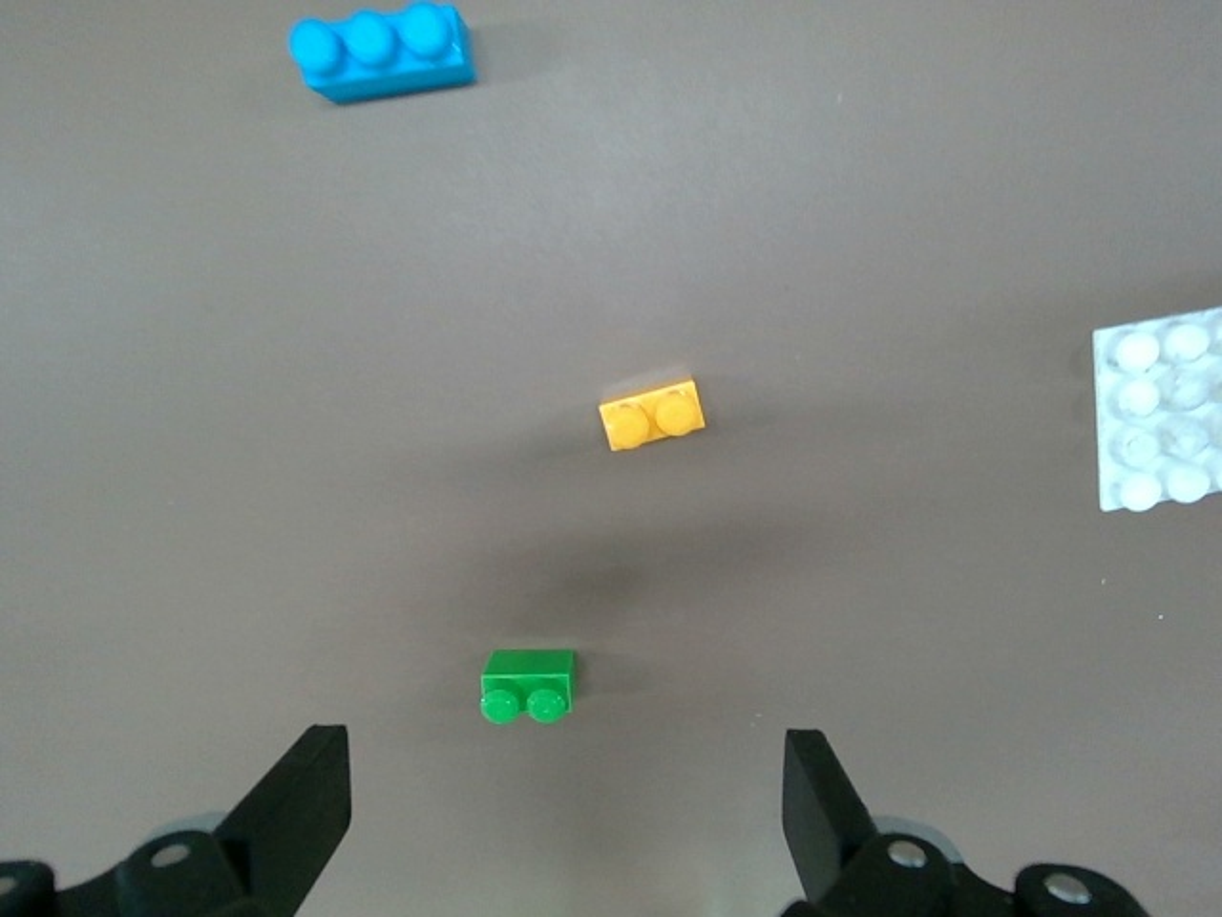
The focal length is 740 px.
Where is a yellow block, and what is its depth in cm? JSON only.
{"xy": [663, 411], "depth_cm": 45.7}
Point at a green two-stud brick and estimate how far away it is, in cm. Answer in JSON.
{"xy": [524, 679], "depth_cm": 51.5}
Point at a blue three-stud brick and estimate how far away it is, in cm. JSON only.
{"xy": [371, 56], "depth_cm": 41.1}
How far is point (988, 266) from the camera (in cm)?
47.8
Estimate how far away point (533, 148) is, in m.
0.47
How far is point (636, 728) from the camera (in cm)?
56.3
